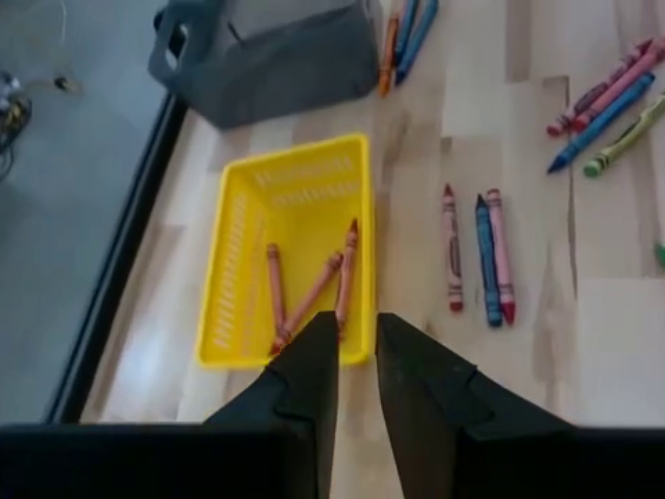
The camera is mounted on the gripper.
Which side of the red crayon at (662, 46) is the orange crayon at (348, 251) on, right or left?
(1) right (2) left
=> (2) left
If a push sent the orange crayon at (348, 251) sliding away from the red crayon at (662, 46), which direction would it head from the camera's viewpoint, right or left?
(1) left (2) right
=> (1) left
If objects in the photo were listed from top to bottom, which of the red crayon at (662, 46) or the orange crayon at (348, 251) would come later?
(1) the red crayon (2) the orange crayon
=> (2) the orange crayon
